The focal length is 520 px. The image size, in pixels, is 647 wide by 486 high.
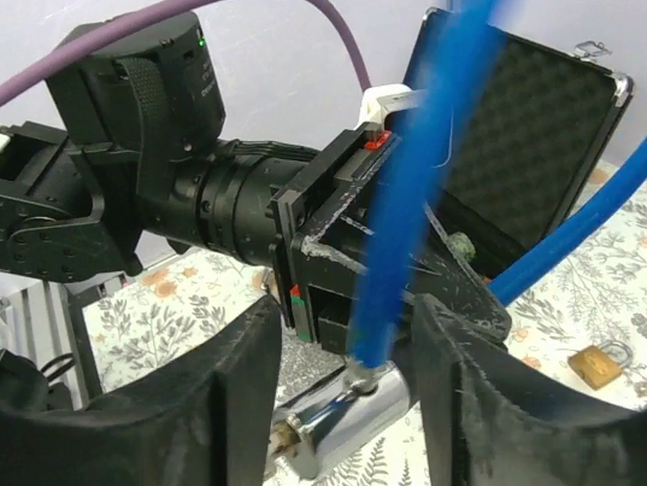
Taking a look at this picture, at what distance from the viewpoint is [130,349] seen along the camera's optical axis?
2.055 ft

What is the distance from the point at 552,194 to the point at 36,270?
0.46 meters

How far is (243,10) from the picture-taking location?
26.96 inches

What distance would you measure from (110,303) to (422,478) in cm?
45.8

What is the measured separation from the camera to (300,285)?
0.22 meters

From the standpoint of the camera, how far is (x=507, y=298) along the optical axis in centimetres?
20.6

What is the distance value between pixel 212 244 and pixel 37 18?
0.48m

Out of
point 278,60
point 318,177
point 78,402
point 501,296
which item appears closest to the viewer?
point 501,296

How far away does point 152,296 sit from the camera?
0.69m

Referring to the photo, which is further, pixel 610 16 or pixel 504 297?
pixel 610 16

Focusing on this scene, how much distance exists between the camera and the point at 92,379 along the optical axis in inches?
23.82

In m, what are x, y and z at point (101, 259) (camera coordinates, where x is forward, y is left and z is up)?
(0.279, 0.116, -0.009)

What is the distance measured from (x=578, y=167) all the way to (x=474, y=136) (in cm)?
14.8

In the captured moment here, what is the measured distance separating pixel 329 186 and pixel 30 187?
6.04 inches

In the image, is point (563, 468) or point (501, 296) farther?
point (501, 296)

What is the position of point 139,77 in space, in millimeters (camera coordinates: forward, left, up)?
(224, 78, 70)

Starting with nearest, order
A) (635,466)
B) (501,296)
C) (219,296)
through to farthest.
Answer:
(635,466)
(501,296)
(219,296)

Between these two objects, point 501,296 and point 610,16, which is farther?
point 610,16

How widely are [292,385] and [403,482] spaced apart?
152 millimetres

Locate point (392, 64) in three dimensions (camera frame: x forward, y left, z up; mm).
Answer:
(835, -112, 288)

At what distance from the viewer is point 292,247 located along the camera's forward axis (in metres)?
0.21

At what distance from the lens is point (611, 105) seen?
0.47m

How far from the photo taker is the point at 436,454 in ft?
0.37
